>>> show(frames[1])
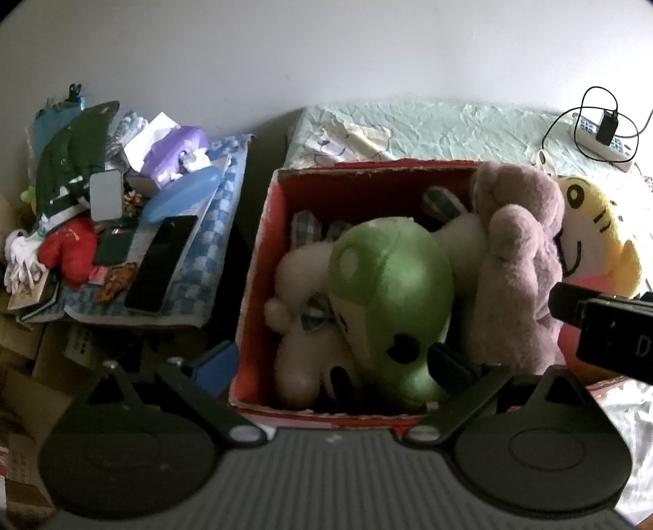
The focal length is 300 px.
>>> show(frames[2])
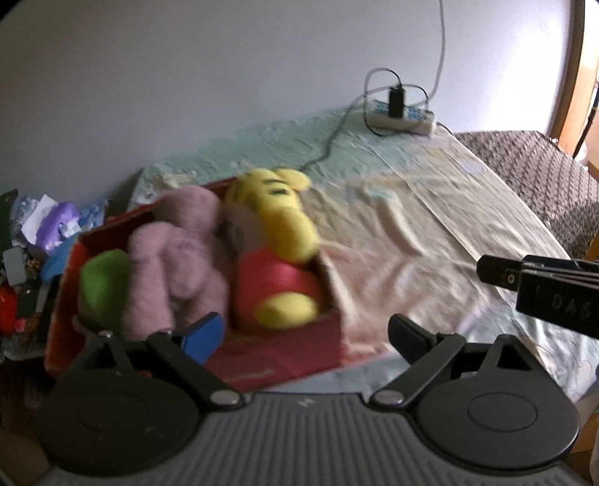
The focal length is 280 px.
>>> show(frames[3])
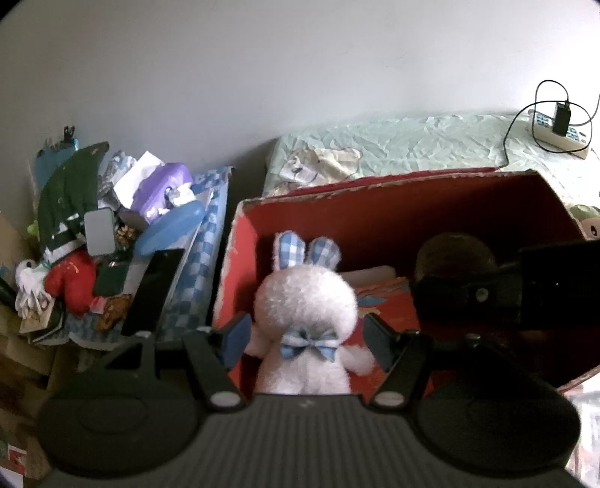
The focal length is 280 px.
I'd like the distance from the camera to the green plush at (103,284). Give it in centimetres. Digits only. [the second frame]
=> 18.9
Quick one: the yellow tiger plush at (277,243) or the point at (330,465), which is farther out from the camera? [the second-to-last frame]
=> yellow tiger plush at (277,243)
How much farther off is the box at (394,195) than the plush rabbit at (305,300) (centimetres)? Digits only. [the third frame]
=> 4.8
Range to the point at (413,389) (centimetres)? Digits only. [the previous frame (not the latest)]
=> 6.1
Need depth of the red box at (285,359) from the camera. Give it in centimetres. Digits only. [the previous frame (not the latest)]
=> 21.1
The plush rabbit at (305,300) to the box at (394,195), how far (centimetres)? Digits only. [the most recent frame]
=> 11.8
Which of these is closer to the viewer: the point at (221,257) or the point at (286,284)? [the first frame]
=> point at (286,284)
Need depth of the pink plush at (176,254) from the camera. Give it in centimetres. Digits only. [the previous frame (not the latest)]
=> 19.8
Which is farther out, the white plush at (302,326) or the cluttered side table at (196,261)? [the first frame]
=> cluttered side table
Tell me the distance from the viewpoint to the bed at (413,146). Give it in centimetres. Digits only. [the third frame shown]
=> 46.9
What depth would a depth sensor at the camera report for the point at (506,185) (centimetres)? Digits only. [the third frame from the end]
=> 16.2
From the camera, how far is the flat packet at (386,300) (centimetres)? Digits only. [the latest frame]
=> 24.0
